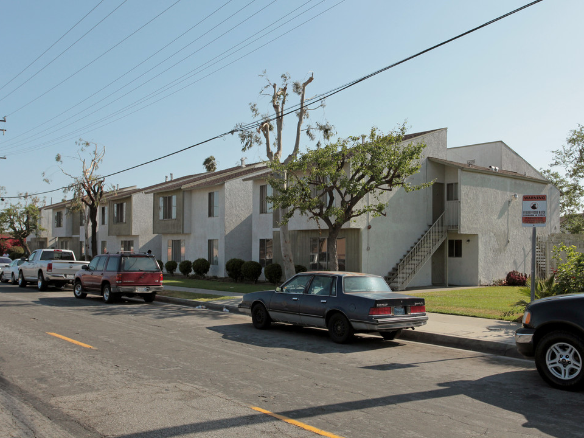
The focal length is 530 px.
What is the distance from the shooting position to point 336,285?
11.1 metres

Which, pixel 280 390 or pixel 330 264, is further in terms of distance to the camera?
pixel 330 264

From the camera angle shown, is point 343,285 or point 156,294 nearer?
point 343,285

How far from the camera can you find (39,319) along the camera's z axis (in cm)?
1380

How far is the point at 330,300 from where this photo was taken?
10962mm

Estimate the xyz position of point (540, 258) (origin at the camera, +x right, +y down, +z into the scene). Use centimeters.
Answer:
(1329, 213, 2819)

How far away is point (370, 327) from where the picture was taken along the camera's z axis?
10.2m

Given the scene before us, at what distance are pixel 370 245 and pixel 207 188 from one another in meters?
13.9

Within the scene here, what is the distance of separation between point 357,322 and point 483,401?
3.98 m

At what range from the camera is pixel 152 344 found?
33.7ft

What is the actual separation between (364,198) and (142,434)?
19.2m

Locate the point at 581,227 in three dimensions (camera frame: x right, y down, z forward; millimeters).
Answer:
(23915, 678, 43562)

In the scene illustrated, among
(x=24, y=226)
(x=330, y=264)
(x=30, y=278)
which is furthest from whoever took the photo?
(x=24, y=226)

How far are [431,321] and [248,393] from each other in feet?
25.6

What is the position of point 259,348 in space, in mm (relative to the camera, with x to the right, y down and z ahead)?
(-616, 2450, 10045)

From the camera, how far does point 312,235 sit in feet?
85.3

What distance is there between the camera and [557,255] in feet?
43.7

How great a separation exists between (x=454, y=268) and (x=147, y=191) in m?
24.9

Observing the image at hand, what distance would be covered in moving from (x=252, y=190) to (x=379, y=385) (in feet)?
80.7

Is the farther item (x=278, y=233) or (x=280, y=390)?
(x=278, y=233)

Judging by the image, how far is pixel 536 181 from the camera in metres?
29.1

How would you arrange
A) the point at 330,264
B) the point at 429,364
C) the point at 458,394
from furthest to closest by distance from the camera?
the point at 330,264 → the point at 429,364 → the point at 458,394

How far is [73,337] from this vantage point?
10839mm
